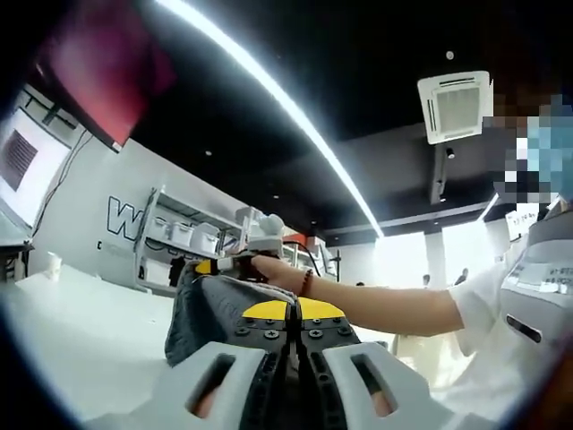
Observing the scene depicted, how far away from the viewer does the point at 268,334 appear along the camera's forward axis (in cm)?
6.8

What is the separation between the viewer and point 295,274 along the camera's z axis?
26.9 cm

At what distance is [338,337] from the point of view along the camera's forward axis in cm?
6.6

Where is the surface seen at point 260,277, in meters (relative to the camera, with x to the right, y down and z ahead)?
(-0.048, 0.104, 0.303)

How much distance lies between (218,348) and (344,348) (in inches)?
1.86

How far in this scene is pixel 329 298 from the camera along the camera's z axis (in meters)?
0.25

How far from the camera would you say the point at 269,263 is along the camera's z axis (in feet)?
0.95

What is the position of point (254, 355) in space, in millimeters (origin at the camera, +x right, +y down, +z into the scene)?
(-12, 50, 53)

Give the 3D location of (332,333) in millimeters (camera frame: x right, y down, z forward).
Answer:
(19, 51, 69)

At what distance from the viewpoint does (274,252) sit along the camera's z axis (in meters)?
0.31

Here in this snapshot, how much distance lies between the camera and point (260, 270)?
297mm

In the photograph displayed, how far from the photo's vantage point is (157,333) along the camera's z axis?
0.28m

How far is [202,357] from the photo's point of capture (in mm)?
47
